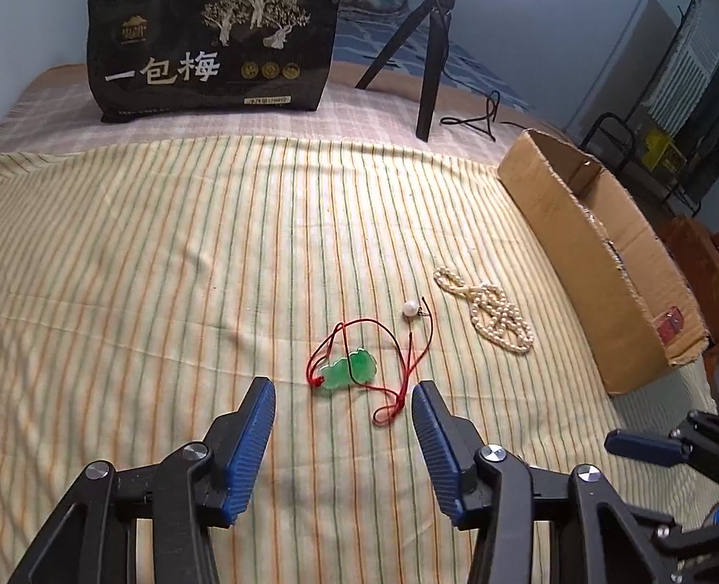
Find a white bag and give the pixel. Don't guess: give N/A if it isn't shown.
N/A
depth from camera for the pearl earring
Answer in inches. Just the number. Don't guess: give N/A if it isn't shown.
7.6
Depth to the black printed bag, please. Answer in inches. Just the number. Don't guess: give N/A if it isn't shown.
8.9
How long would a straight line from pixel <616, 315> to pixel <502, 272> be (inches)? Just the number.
3.8
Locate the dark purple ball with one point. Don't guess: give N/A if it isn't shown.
N/A
